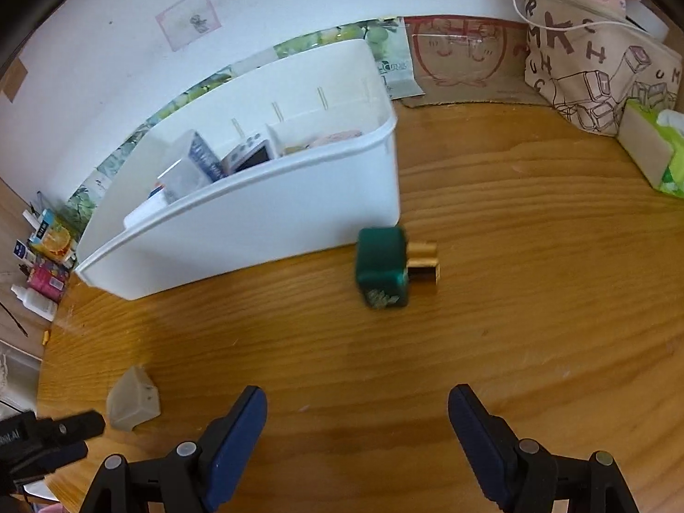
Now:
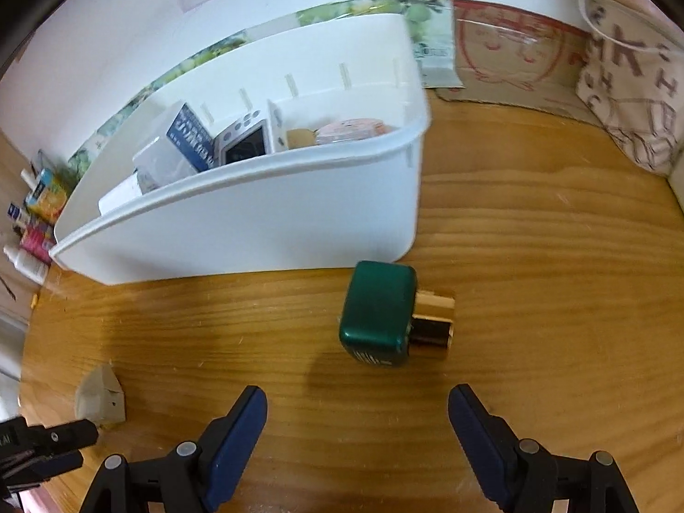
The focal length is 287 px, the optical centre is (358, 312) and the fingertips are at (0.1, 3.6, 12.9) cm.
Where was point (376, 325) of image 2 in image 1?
[381, 268]
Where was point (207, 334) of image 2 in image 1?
[237, 318]
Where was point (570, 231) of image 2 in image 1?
[529, 192]
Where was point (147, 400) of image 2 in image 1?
[182, 389]
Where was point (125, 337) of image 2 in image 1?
[155, 340]
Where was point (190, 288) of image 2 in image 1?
[215, 285]
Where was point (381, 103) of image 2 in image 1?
[357, 117]
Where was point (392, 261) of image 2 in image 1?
[385, 227]
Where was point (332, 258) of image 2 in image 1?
[337, 238]
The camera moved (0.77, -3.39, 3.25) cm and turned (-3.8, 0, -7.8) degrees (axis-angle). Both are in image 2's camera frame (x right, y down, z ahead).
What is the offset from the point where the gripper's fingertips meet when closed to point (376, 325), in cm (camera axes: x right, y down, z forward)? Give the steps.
Match in image 1: (381, 268)
Lens distortion: small
Corrected for the turn = (381, 268) rotated by (3.8, 0, 7.8) degrees = (388, 252)
Disparity in y = 252 - 325 = -73 px
Pixels from centre = 252 - 312 = -60 px
Depth = (focal length * move down - pixels from centre * move ahead) / disparity = (287 * (-3.39) - (-60) * 3.25) / (-73) = (-972.93 - (-195)) / (-73) = -777.93 / (-73) = 10.7 cm
Right of the camera = (x - centre x) * depth / focal length = (376 - 358) * 10.7 / 287 = 0.7 cm
Down from the camera = (y - centre y) * depth / focal length = (325 - 312) * 10.7 / 287 = 0.5 cm
From the fingertips = (right, down, depth) - fingertips = (0.7, 0.5, 10.7) - (0.1, 3.6, 12.9) = (0.6, -3.1, -2.2) cm
Between the fingers? no
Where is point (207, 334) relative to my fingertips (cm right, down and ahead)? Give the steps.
Match in image 1: (237, 318)
Lens distortion: noticeable, but triangulation still works here
Corrected for the turn = (237, 318) rotated by (3.8, 0, 7.8) degrees = (238, 282)
Disparity in y = 282 - 334 = -52 px
Pixels from centre = 282 - 312 = -30 px
Depth = (focal length * move down - pixels from centre * move ahead) / disparity = (287 * (-3.39) - (-30) * 3.25) / (-52) = (-972.93 - (-97.5)) / (-52) = -875.43 / (-52) = 16.8 cm
Right of the camera ≈ -9.9 cm
Down from the camera ≈ 1.4 cm
From the fingertips = (right, down, depth) - fingertips = (-9.9, 1.4, 16.8) - (0.1, 3.6, 12.9) = (-10.0, -2.2, 3.9) cm
Between the fingers? no
